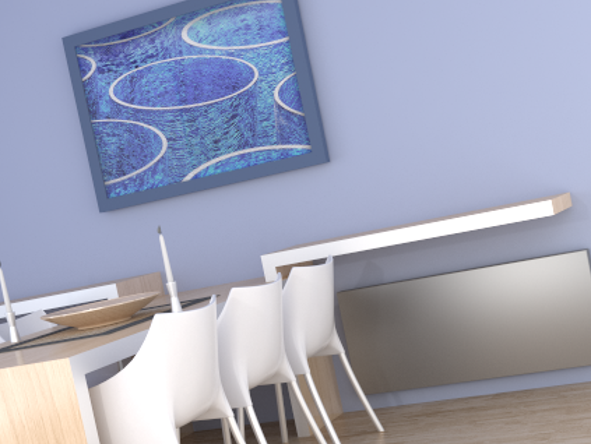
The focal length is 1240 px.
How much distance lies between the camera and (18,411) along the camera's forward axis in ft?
12.6

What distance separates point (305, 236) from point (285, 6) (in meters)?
1.08

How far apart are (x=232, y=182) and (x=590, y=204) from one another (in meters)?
1.67

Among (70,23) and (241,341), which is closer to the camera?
(241,341)

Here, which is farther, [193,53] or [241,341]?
[193,53]

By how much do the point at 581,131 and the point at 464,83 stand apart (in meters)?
0.56

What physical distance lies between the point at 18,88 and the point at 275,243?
1635 mm

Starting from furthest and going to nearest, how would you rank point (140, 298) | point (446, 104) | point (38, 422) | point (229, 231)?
point (229, 231) → point (446, 104) → point (140, 298) → point (38, 422)

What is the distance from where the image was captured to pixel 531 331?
5.53 meters

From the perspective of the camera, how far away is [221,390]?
4219mm

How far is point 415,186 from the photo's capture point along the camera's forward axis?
5.75 m

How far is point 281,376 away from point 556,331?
1397mm

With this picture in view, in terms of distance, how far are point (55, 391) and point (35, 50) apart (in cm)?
303

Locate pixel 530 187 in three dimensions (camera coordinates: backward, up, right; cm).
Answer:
(-556, 15, 103)

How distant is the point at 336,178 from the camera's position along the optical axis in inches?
232

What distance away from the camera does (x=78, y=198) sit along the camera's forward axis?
6.40m

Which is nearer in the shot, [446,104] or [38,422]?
[38,422]

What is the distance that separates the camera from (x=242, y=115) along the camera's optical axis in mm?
5950

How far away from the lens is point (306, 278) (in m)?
4.97

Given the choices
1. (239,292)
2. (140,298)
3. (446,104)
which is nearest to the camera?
(239,292)

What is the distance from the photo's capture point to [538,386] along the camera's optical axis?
18.5 ft

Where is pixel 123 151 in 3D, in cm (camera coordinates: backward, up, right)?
(-620, 35, -86)

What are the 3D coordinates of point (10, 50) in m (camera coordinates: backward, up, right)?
(-6.47, 0.89, -1.49)
